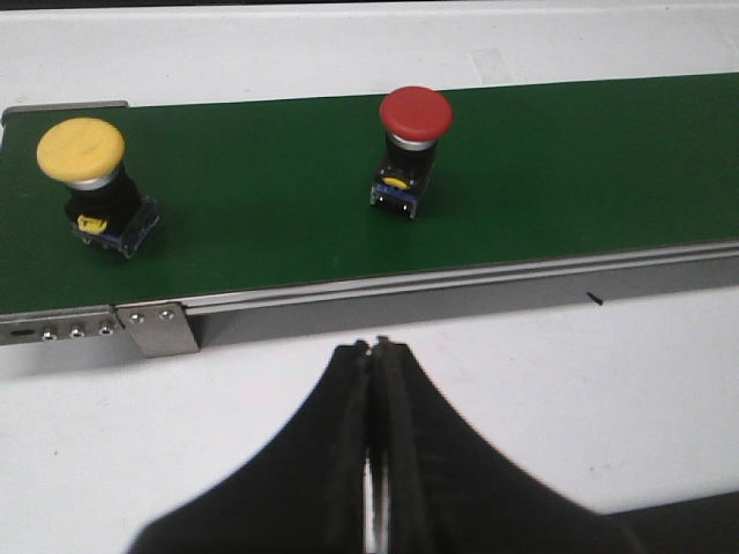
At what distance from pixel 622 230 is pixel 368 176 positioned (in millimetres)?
164

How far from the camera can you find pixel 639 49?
0.568 metres

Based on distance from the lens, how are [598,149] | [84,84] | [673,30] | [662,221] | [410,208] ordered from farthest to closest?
[673,30] → [84,84] → [598,149] → [662,221] → [410,208]

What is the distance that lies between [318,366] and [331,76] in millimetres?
274

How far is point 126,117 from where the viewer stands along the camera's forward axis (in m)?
0.375

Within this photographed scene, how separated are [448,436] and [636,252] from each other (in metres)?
0.314

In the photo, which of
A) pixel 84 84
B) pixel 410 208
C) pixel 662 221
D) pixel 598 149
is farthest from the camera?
pixel 84 84

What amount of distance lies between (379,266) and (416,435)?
252 millimetres

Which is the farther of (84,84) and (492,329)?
(84,84)

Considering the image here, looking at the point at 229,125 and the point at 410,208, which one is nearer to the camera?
the point at 410,208

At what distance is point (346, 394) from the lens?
96mm

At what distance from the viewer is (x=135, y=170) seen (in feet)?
1.161

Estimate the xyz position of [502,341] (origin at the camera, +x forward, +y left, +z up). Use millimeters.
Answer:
(389, -91, -62)

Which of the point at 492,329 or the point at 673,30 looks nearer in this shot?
the point at 492,329

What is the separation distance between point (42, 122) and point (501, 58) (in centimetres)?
39.4

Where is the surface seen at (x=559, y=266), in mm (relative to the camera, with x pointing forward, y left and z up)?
(352, -117, -9)

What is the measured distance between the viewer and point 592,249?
34.9 centimetres

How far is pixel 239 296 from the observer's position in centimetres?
31.9

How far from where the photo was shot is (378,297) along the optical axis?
400mm

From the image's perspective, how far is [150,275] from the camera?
0.316 m

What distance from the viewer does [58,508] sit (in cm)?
31.5

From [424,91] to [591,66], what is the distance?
1.019 feet

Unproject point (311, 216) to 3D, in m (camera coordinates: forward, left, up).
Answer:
(0.346, 0.036, 0.021)
